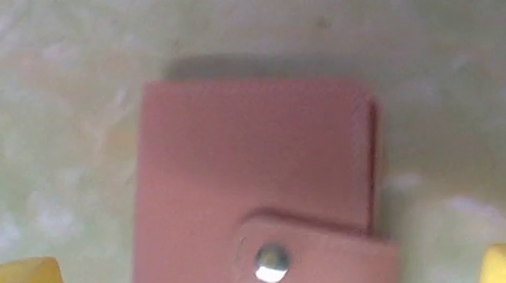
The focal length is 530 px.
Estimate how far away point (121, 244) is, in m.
0.187
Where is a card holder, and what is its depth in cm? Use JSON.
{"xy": [254, 238], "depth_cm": 15.0}
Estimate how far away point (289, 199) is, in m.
0.151
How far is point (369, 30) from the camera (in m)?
0.167
